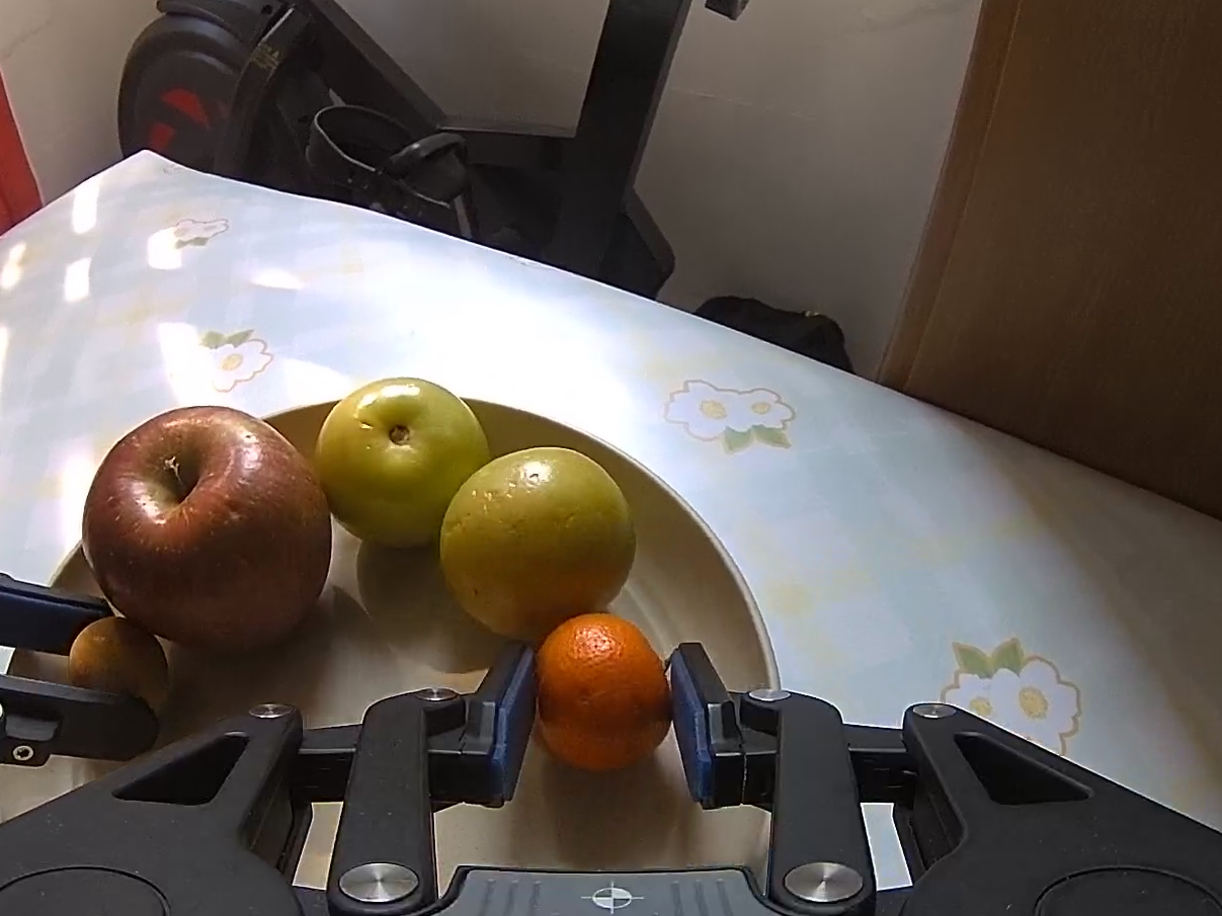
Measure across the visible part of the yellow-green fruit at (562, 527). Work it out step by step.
Actual size ~ 4.7 cm
Endpoints: (449, 588), (624, 495)
Apparent size = sqrt((624 - 449)**2 + (588 - 495)**2) = 198 px
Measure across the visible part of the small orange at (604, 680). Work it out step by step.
Actual size ~ 3.0 cm
Endpoints: (604, 613), (604, 771)
Apparent size = 771 - 613 = 158 px
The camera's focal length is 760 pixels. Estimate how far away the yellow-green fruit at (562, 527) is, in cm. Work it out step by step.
Distance from the camera = focal length * actual size / apparent size = 760 * 4.7 / 198 = 18.0 cm
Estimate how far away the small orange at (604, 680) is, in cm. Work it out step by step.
Distance from the camera = focal length * actual size / apparent size = 760 * 3.0 / 158 = 14.4 cm
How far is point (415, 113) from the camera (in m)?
0.691
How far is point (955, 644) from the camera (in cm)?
20.3
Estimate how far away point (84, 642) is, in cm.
15.7
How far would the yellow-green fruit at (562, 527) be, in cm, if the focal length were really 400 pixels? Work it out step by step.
Distance from the camera = focal length * actual size / apparent size = 400 * 4.7 / 198 = 9.5 cm
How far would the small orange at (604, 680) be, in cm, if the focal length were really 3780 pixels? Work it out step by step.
Distance from the camera = focal length * actual size / apparent size = 3780 * 3.0 / 158 = 71.8 cm
